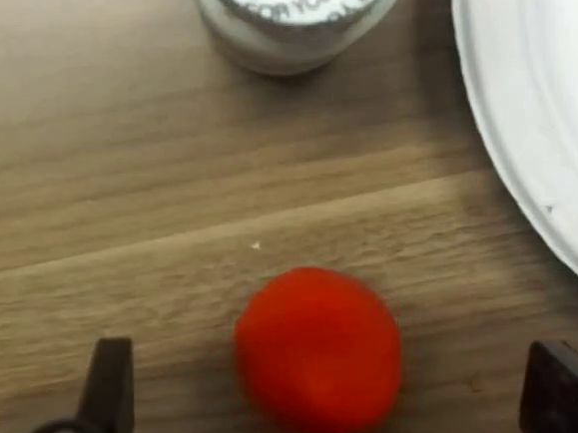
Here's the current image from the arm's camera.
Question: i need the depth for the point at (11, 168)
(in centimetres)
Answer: 20.7 cm

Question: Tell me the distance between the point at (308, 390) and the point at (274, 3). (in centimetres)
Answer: 9.5 cm

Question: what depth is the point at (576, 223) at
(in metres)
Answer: 0.200 m

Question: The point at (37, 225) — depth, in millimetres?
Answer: 210 mm

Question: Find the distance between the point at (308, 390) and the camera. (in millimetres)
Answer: 179 mm

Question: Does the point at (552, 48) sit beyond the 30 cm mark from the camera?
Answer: no

